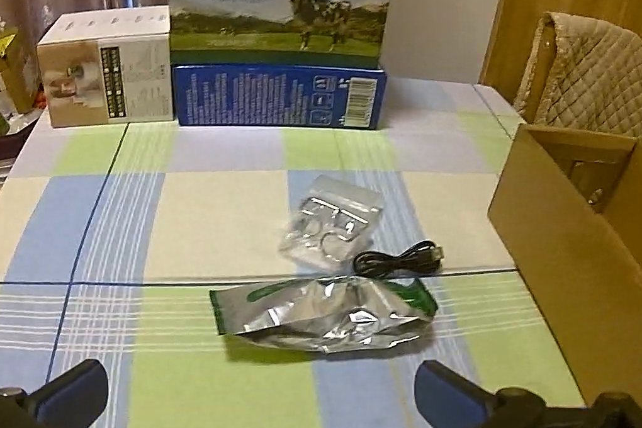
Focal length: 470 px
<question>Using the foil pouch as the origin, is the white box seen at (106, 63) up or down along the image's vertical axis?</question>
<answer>up</answer>
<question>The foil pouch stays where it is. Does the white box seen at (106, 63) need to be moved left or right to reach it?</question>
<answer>right</answer>
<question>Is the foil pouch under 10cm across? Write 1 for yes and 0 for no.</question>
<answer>1</answer>
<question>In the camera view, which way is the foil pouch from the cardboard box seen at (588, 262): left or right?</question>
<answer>left</answer>
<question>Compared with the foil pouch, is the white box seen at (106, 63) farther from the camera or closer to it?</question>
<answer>farther</answer>
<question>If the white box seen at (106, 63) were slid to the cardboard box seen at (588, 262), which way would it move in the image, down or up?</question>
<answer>down</answer>
